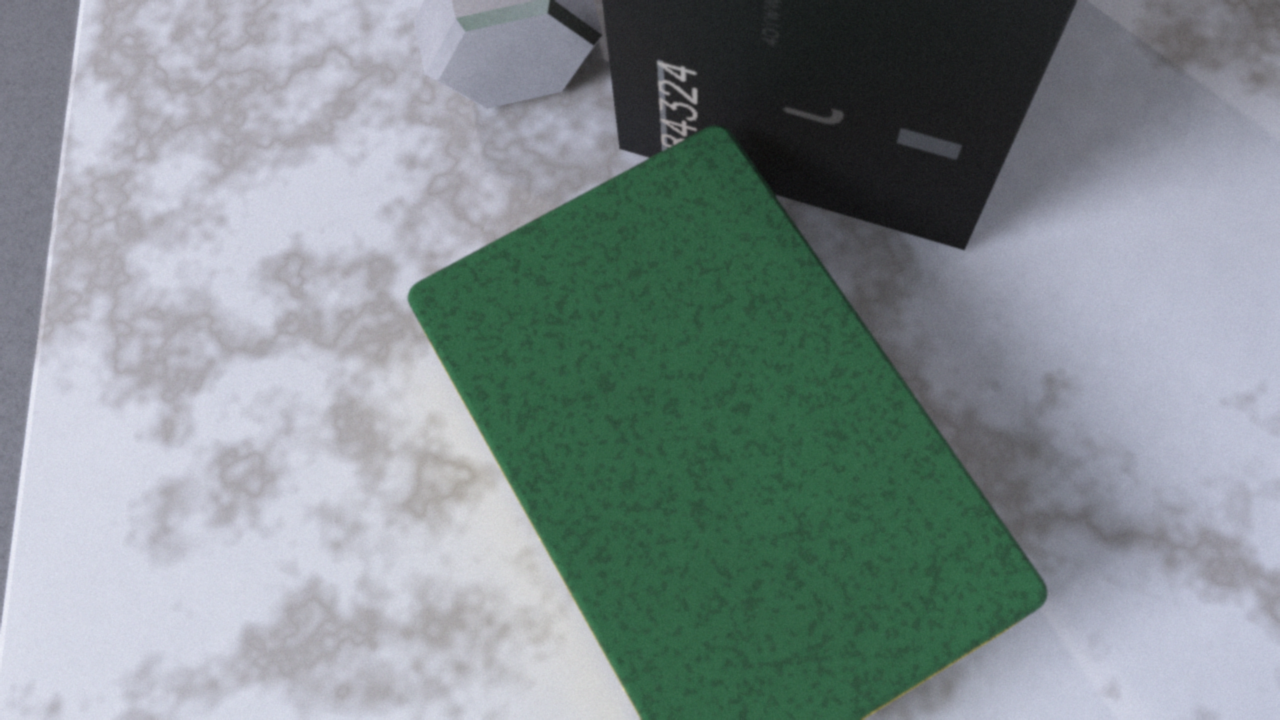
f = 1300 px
A string stretched from the spot at pixel (1115, 392) to the spot at pixel (561, 390) would measure 10.6 centimetres.
A string stretched from the spot at pixel (780, 570) to the sponge at (721, 450) would measure 2.2 centimetres.
A string stretched from the spot at pixel (321, 687) to the spot at pixel (965, 435) would measure 12.6 centimetres.
A string stretched from the spot at pixel (621, 202) to the spot at pixel (1023, 685) would measure 11.0 centimetres.
The depth of the spot at pixel (561, 390) is 21.8 centimetres.
